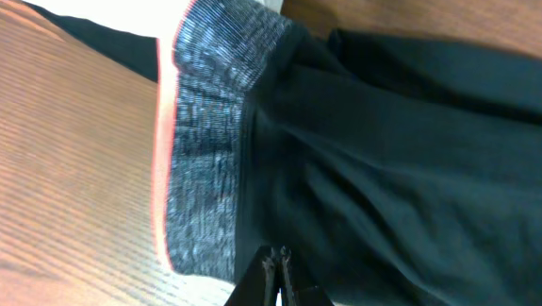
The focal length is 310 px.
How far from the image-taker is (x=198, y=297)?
245mm

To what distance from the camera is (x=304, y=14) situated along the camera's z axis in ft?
0.730

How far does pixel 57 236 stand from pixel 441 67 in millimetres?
325

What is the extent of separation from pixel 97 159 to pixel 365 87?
21.0 cm

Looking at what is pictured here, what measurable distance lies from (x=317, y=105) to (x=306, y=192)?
0.064m

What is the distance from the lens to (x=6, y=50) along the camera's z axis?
0.782ft

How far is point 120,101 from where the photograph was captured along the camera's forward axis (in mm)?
236

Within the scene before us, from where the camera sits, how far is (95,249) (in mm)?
247

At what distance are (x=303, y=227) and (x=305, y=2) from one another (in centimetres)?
16.5

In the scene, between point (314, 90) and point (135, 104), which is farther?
point (135, 104)

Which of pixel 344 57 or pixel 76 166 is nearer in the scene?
pixel 344 57

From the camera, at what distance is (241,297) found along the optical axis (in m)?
0.062

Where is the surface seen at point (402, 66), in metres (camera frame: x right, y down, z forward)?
(0.097, -0.063, 0.220)

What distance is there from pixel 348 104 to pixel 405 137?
0.161 feet

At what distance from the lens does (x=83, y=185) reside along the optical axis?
0.244 metres

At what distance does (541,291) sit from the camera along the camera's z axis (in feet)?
0.730

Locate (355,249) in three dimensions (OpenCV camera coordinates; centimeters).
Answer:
(6.4, 7.3, 22.9)

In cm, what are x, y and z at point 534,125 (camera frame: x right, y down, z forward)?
(19.5, -2.0, 21.7)

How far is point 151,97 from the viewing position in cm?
23.4

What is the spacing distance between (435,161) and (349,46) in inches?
4.13
